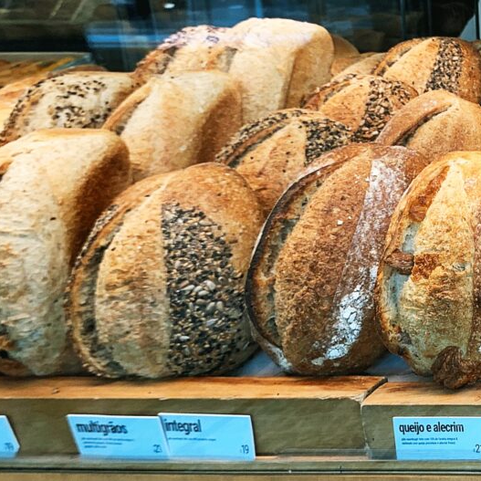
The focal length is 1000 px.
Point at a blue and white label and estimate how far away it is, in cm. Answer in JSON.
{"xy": [119, 436], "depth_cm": 92.3}
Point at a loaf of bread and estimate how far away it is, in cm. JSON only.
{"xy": [26, 243], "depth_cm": 90.6}
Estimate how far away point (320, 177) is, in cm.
91.4
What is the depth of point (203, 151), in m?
1.113
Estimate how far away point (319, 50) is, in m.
1.235
